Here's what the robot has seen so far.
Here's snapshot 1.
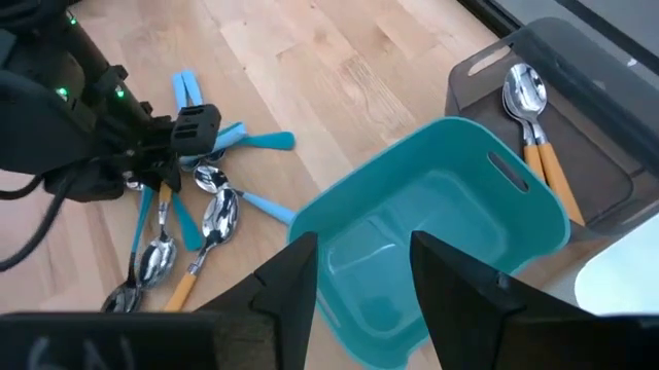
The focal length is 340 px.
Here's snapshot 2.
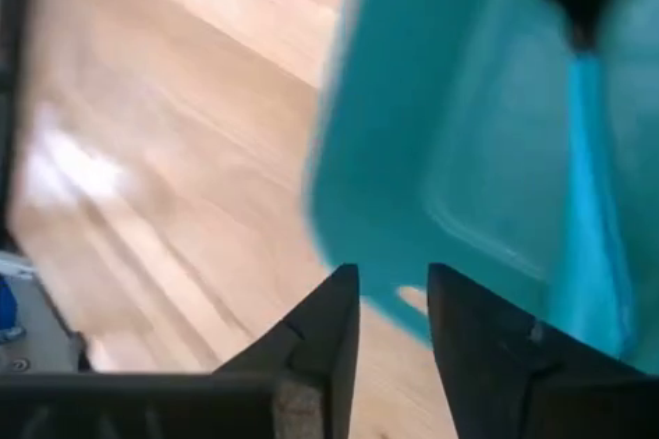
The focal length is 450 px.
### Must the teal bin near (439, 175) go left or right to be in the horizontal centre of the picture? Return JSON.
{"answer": "left"}

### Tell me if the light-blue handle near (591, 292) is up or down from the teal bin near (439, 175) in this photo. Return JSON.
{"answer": "down"}

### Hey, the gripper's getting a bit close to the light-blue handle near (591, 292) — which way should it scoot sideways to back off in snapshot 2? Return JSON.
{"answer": "left"}

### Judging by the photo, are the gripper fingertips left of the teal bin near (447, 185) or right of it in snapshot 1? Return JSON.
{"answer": "left"}

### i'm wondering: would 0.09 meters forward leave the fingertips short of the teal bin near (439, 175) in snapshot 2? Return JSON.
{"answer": true}

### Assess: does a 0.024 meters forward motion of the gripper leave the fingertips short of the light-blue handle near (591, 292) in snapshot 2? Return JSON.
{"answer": true}

